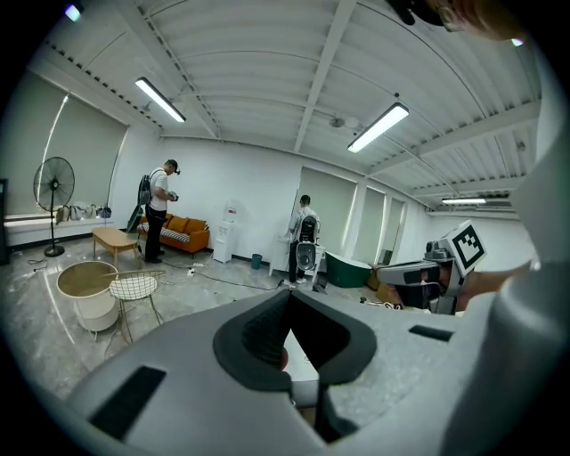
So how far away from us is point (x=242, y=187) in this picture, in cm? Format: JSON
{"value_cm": 288.2}
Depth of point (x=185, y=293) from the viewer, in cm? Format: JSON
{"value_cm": 136.2}
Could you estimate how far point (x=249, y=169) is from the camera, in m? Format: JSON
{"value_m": 2.875}
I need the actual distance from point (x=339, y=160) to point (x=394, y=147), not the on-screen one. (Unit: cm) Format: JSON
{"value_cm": 122.6}
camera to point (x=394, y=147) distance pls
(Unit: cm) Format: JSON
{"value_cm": 182.8}
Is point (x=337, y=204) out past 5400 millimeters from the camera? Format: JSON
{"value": false}
